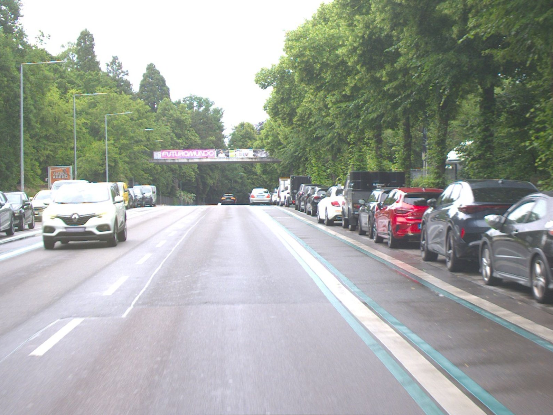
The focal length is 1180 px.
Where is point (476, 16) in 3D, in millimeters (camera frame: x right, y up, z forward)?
(5299, 5028, 31416)

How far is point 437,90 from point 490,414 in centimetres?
3389

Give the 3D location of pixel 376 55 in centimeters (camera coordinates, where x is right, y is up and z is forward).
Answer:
(337, 508, 3982)

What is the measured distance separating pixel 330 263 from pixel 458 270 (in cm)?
289

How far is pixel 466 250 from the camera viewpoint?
65.4ft

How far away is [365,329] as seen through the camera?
12577mm

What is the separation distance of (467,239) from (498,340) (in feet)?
27.3

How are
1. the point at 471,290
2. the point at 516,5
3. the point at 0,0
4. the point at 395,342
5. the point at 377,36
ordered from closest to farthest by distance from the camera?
the point at 395,342 → the point at 471,290 → the point at 516,5 → the point at 377,36 → the point at 0,0

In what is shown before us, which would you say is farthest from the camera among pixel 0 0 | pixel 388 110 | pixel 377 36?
pixel 0 0

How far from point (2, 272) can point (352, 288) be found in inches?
292

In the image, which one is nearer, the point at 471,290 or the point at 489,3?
the point at 471,290

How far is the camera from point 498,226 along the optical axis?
16.9 m

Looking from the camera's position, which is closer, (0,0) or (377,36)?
(377,36)

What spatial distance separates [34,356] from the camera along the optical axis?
10.6m

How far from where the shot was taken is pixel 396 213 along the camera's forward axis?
94.1ft

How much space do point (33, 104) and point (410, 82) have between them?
37.2m

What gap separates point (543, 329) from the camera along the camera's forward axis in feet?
40.8

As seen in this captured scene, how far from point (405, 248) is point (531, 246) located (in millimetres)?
11250

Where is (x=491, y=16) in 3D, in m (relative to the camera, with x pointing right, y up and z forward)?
(5.63, 4.97, 30.96)

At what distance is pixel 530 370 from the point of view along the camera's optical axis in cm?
966

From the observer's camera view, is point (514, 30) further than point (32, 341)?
Yes

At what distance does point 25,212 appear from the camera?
39381 millimetres

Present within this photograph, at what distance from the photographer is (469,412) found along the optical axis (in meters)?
7.99
